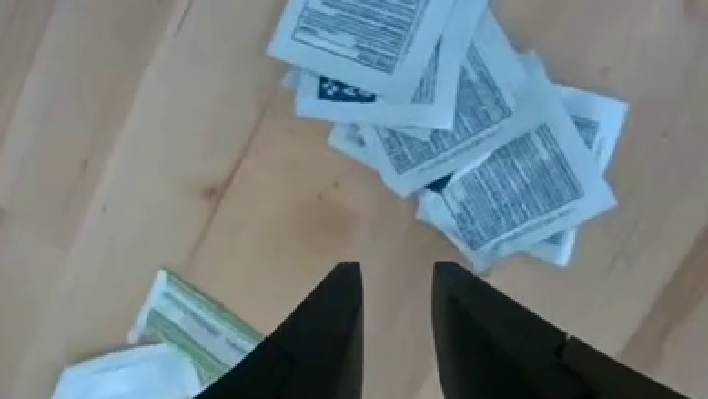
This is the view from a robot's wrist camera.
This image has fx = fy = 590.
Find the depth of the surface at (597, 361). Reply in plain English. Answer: The distance from the camera to the surface at (597, 361) is 69 mm.
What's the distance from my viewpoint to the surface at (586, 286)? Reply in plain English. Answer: The distance between the lens and the surface at (586, 286) is 174 mm.
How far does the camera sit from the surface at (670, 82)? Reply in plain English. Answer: The range from the camera to the surface at (670, 82) is 164 mm.
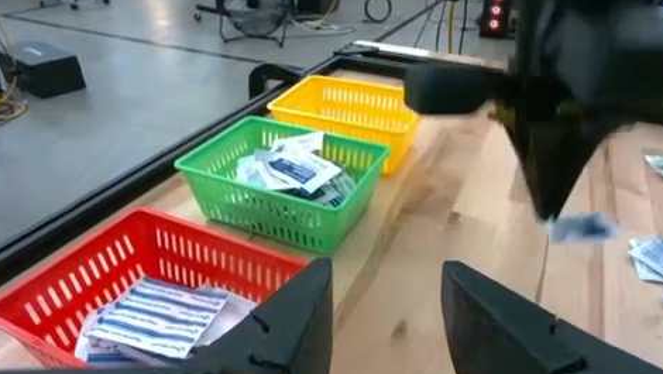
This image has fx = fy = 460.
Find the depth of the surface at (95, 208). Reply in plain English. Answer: The distance from the camera to the surface at (95, 208) is 396 mm.
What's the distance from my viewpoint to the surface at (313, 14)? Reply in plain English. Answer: The distance between the lens and the surface at (313, 14) is 4329 mm.
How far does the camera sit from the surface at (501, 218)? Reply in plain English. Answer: The range from the camera to the surface at (501, 218) is 412 mm.
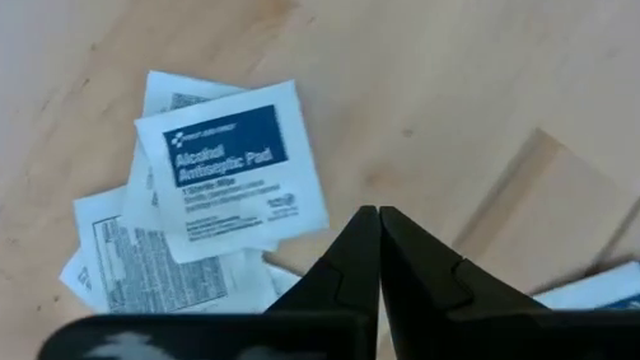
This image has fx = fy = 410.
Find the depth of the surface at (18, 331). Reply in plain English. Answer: The distance from the camera to the surface at (18, 331) is 151 mm.
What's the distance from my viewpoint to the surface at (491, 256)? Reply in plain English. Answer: The distance between the lens and the surface at (491, 256) is 138 mm.
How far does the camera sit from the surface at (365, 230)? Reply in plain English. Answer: The range from the camera to the surface at (365, 230) is 89 mm.
